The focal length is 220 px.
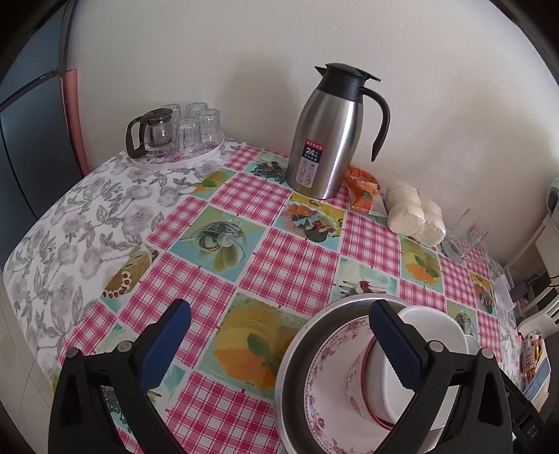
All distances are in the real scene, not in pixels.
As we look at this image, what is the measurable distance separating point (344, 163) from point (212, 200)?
0.264m

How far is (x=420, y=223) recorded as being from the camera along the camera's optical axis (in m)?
0.369

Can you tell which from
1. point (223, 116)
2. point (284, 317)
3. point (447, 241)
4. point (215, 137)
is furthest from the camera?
point (223, 116)

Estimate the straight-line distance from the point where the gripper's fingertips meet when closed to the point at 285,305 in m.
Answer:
0.153

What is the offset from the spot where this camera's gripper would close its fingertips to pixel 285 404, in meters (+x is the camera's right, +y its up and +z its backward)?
(0.007, -0.110, -0.018)

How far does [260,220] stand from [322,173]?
6.02 inches

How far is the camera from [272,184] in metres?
0.445

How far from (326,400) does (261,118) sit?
2.005ft

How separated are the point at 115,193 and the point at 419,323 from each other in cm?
54.4

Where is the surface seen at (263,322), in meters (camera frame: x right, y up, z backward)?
(-0.018, -0.103, -0.253)

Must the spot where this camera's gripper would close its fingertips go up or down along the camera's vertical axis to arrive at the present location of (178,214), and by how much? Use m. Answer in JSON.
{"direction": "up", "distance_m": 0.080}

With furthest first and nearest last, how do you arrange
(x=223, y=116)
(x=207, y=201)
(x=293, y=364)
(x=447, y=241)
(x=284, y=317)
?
(x=223, y=116) → (x=447, y=241) → (x=207, y=201) → (x=284, y=317) → (x=293, y=364)

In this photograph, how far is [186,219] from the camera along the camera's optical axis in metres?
0.339

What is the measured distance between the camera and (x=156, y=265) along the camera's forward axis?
10.73 inches

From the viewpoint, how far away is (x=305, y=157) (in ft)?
1.257

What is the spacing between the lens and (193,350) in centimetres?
21.2

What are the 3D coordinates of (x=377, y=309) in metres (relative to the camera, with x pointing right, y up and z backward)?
(0.053, -0.037, -0.103)

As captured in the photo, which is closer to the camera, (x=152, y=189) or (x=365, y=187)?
(x=152, y=189)

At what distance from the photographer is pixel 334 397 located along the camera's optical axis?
0.176 metres

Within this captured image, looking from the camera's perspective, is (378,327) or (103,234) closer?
(378,327)

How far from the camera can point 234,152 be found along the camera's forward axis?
0.510 m

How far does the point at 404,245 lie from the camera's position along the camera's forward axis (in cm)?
39.0

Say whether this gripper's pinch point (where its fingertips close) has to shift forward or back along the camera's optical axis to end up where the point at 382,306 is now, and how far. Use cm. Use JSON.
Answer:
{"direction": "back", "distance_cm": 3.1}

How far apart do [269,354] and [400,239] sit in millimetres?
350

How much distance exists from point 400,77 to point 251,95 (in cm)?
38.5

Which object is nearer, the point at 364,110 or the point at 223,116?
the point at 364,110

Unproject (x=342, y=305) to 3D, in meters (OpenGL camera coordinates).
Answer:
(0.070, -0.072, -0.223)
